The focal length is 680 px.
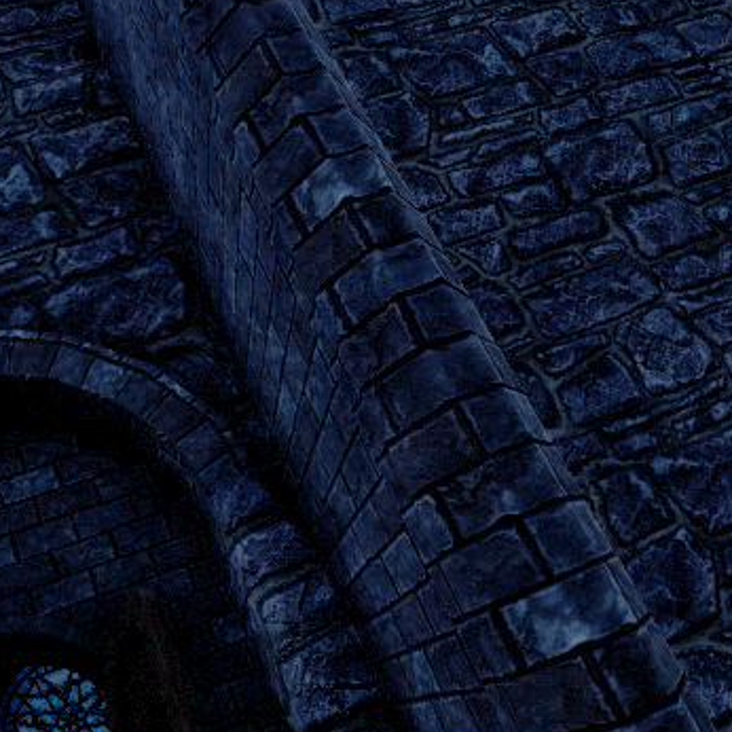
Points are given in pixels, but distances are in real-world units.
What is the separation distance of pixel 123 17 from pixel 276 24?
1718 mm

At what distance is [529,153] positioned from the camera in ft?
17.3

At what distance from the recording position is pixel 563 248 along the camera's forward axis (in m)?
4.89

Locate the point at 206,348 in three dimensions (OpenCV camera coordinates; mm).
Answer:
(-956, -88, 3984)

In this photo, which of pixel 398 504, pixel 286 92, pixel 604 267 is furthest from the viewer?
pixel 604 267

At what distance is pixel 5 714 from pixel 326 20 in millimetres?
6220

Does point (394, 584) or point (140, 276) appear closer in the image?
point (394, 584)

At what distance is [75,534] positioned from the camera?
12.8 feet

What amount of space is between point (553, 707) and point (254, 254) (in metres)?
2.04

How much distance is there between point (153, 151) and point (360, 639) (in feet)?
10.2

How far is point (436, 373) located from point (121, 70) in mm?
3449

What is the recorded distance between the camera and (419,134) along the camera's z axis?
16.9ft

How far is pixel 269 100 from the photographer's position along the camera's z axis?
2512 millimetres

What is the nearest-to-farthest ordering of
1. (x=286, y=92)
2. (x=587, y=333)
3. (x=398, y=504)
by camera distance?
(x=398, y=504)
(x=286, y=92)
(x=587, y=333)

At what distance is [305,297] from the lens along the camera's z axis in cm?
242

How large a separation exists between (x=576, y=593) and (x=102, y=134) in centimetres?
422

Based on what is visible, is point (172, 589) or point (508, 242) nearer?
point (172, 589)

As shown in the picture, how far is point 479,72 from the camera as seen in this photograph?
18.3 ft

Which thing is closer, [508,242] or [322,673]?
[322,673]

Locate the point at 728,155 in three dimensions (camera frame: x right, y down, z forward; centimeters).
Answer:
(257, -144, 563)

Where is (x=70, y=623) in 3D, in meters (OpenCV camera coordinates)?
(-1.72, 1.50, 3.59)

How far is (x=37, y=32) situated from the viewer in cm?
495

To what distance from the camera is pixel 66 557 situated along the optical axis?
383 cm
